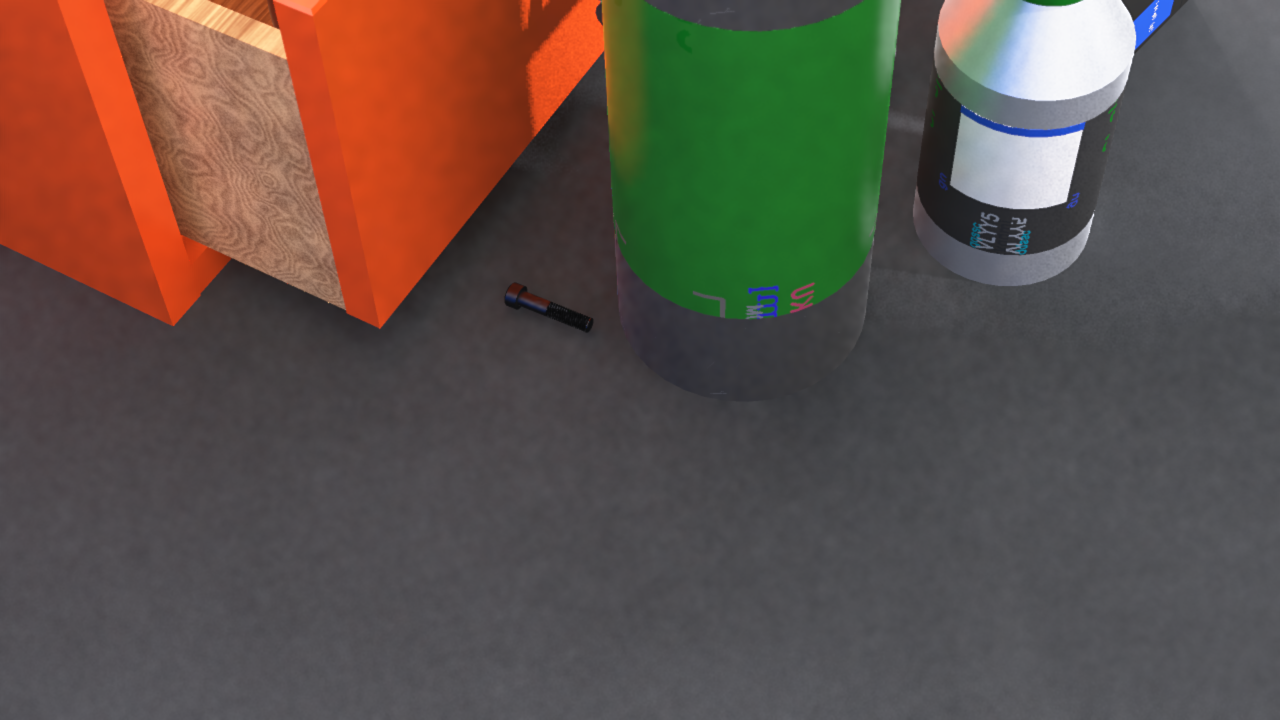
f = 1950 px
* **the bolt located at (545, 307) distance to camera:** 23.3 in
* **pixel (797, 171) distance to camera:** 19.6 in
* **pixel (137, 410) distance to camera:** 22.9 in
